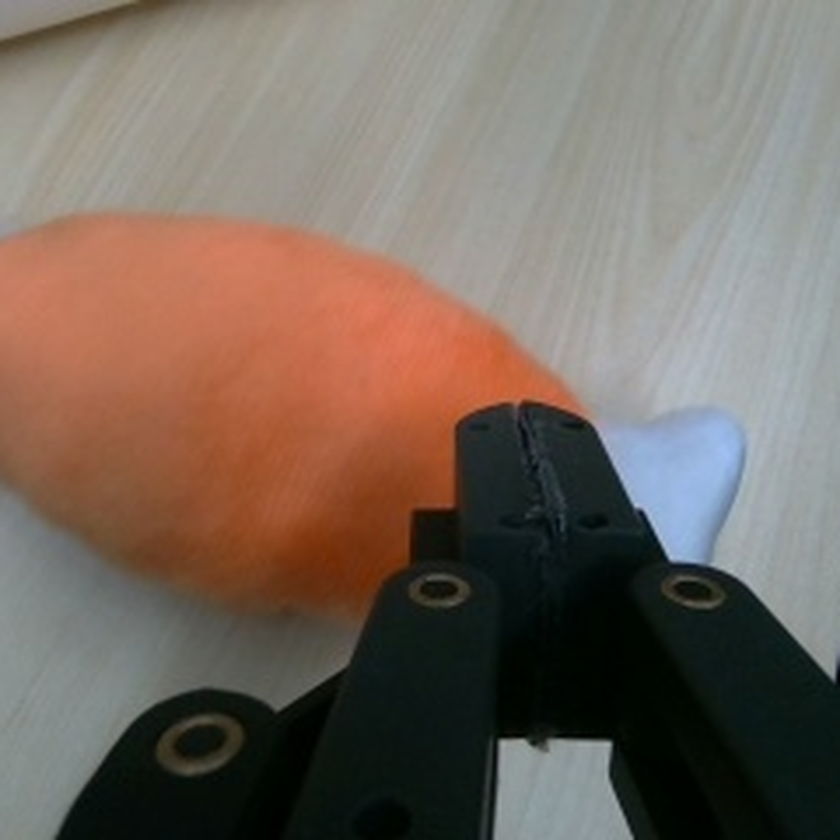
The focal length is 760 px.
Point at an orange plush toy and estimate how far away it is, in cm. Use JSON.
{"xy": [208, 376], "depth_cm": 12.9}
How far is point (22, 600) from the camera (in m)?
0.159
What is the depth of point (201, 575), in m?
0.134
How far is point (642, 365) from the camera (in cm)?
19.5
